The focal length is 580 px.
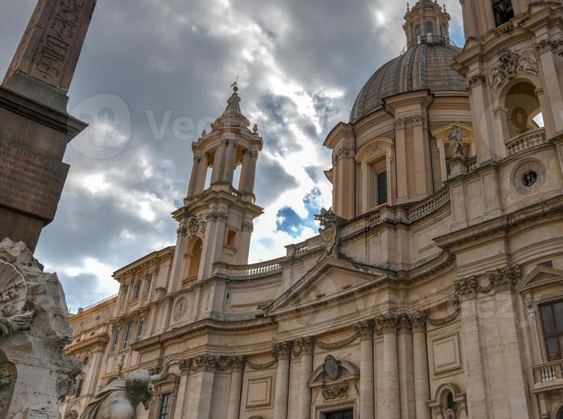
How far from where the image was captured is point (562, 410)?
684 inches

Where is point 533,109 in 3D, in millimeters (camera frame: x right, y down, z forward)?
(11237, -4455, 25202)

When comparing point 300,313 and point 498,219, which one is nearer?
point 498,219

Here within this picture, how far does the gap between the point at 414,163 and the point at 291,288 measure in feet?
30.8

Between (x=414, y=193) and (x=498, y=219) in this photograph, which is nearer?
(x=498, y=219)

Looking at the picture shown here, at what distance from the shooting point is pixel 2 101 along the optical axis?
9127 millimetres

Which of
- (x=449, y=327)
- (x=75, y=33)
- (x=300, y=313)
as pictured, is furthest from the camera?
(x=300, y=313)

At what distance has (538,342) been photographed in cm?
1843

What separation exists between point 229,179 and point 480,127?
18.6 meters

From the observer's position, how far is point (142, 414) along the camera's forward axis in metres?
33.5

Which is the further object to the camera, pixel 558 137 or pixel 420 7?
pixel 420 7

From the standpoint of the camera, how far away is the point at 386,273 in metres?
25.5

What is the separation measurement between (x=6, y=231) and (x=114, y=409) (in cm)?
307

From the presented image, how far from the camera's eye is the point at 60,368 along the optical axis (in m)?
7.87

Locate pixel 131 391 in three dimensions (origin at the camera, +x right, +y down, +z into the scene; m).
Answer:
(-1.94, 2.34, 7.90)

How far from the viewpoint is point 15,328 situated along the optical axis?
7.38 metres

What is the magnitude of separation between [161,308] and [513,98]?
947 inches

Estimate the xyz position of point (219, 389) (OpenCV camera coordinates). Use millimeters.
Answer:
(-3153, 9204, 31182)

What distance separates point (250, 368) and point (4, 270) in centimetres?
2483

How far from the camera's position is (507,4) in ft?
87.5

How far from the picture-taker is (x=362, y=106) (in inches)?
1473

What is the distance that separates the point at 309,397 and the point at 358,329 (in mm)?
3993

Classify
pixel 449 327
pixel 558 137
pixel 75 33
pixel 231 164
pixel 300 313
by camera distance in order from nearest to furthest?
pixel 75 33 < pixel 558 137 < pixel 449 327 < pixel 300 313 < pixel 231 164
